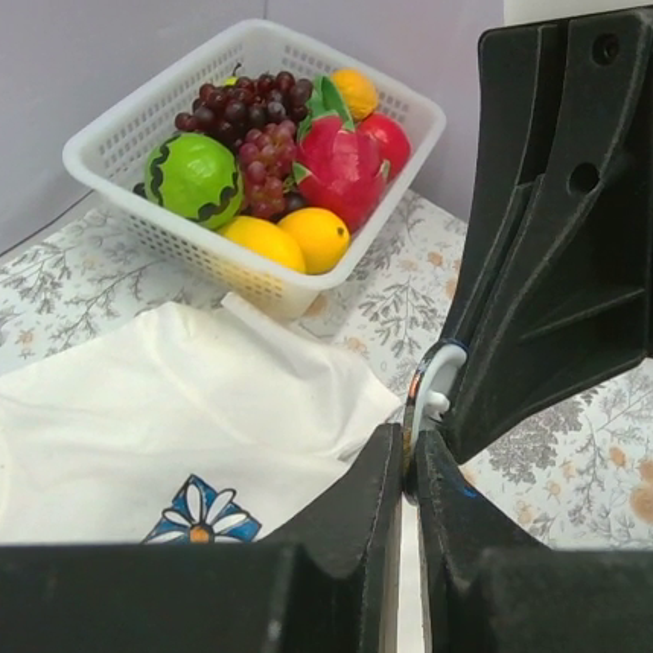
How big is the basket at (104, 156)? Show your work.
True size: about 26.3 cm
Edges: (145, 85), (378, 229)
Size in the image = sqrt((378 - 145)^2 + (229 - 85)^2) = 274 px
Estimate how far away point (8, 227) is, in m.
0.55
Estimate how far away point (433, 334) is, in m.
0.65
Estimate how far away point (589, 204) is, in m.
0.16
